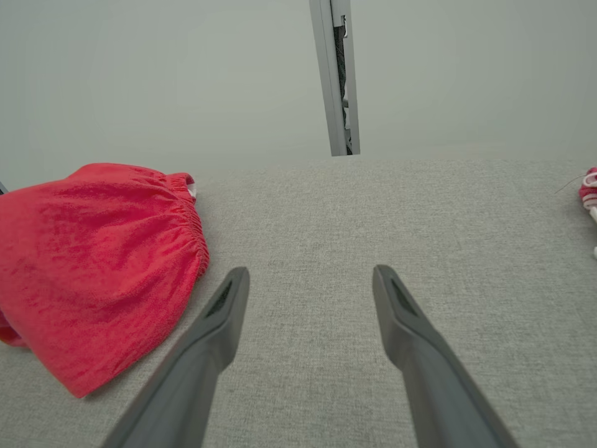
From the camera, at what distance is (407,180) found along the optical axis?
0.311m

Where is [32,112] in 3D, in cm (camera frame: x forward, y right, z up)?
(72.9, -63.5, 26.5)

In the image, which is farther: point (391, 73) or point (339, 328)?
point (391, 73)

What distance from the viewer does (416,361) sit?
0.232 feet

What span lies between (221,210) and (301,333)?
178 millimetres

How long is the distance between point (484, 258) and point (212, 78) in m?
0.608

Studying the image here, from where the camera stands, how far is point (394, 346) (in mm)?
82

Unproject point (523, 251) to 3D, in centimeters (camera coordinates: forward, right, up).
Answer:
(20.4, 15.4, -1.9)

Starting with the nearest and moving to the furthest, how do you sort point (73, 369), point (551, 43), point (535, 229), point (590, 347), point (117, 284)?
1. point (590, 347)
2. point (73, 369)
3. point (117, 284)
4. point (535, 229)
5. point (551, 43)

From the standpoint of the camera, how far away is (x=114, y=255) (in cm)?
20.3

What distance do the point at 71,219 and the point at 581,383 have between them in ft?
0.982

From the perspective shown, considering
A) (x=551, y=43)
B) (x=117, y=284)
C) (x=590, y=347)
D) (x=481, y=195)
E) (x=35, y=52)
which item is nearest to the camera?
(x=590, y=347)

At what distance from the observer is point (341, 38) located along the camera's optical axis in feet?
1.859

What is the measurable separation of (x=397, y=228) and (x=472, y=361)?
113 millimetres

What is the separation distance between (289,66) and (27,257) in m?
0.546

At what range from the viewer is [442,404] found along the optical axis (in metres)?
0.060

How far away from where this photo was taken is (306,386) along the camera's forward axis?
15.9cm

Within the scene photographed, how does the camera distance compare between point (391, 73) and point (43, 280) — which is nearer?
point (43, 280)

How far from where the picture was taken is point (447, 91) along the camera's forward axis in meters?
0.573

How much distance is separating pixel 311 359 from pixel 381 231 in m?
0.119

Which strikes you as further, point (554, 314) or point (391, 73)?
point (391, 73)

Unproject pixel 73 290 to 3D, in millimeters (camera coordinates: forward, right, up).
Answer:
(179, -130, -38)

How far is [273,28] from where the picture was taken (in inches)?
22.13
